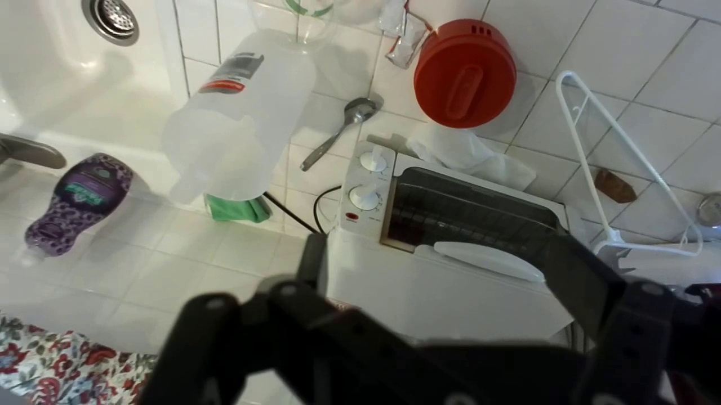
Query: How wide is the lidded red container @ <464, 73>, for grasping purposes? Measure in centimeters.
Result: 11.9 centimeters or so.
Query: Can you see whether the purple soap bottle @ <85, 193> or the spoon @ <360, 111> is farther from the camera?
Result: The purple soap bottle.
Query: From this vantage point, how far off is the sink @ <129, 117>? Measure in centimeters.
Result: About 85.9 centimeters.
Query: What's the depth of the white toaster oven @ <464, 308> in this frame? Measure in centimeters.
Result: Roughly 59.0 centimeters.
